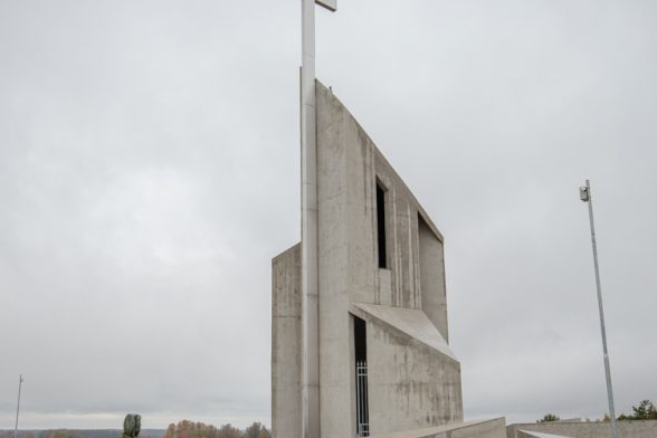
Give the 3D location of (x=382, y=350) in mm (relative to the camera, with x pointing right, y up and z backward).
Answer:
(1724, -4224, -20065)

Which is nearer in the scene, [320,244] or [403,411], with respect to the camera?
[403,411]

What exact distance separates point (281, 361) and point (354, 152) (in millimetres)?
8753

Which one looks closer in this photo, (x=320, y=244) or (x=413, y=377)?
(x=413, y=377)

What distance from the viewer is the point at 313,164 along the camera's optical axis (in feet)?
81.6

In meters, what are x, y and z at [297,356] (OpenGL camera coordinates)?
(-1.24, -5.55, -24.92)

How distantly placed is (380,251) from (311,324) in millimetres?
4275

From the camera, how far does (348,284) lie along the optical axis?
22.6 m

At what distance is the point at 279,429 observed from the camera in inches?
958

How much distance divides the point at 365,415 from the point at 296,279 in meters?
6.35

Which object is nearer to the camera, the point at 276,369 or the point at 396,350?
the point at 396,350

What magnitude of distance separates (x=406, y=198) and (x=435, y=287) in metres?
4.53

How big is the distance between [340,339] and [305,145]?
7.68 meters

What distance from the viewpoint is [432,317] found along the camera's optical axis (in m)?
26.6

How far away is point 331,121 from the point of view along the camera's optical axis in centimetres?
2473

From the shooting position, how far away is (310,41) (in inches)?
1015

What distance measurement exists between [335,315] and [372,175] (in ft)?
18.1

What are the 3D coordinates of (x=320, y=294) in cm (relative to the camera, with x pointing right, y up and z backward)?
(-33, -287, -2365)

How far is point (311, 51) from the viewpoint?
25.7 metres

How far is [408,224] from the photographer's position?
2495 centimetres

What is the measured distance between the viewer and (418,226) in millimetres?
26677
